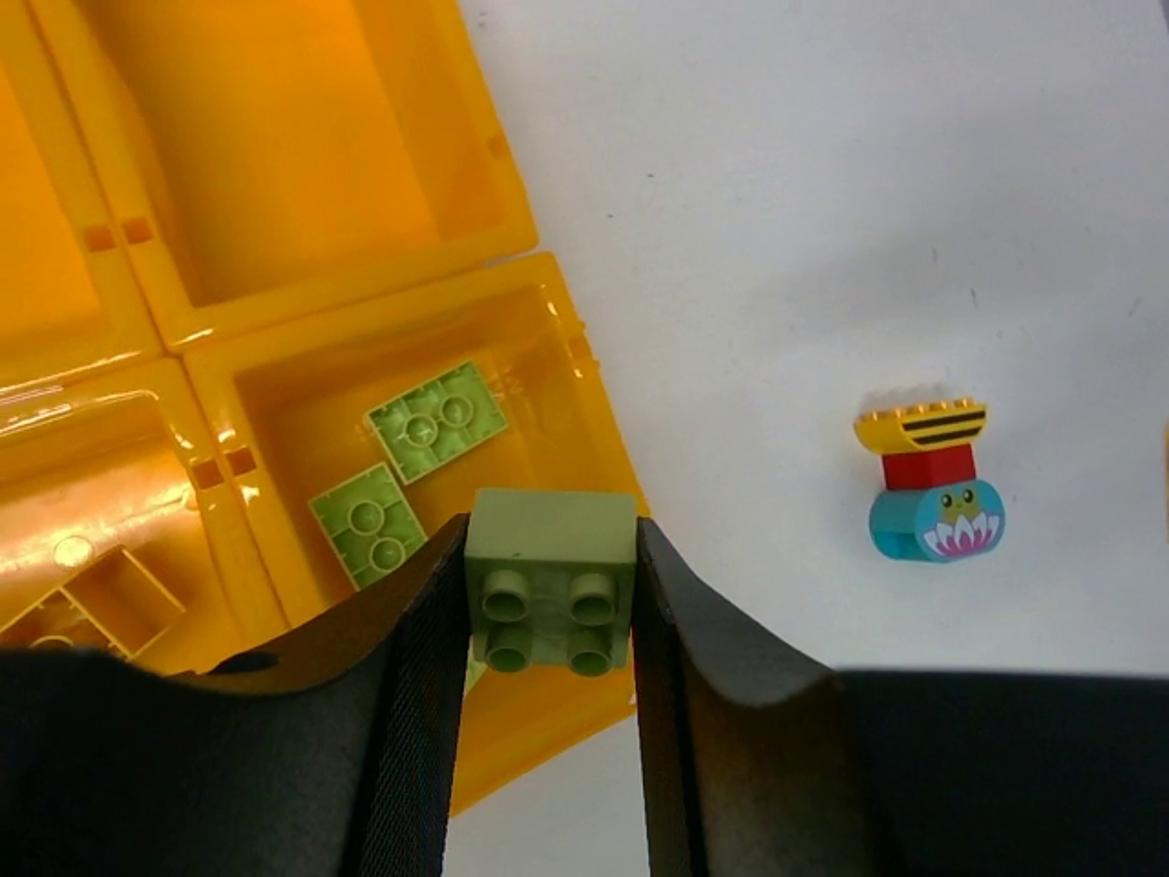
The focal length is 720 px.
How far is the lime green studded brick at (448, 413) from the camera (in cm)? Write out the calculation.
True size: about 4.6 cm
Edge pixels: (387, 449), (489, 391)
Apparent size = sqrt((489 - 387)^2 + (449 - 391)^2) = 117 px
Depth = focal length * true size / apparent size = 720 * 4.6 / 117 = 28.3 cm
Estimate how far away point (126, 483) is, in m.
0.256
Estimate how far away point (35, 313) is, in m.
0.249
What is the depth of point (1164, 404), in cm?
48.0
